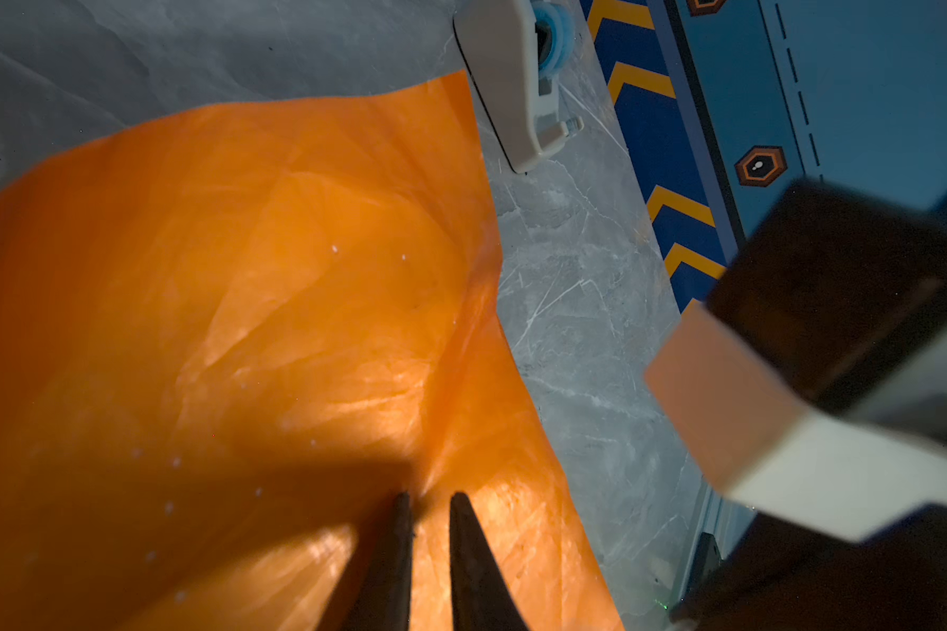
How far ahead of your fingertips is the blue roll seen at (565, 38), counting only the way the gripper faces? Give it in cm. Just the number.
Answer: 23.7
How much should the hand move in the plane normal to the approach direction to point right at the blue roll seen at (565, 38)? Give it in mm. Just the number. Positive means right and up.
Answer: 91, 135
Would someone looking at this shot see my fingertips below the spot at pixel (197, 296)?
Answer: yes
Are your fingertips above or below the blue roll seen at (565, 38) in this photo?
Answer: below
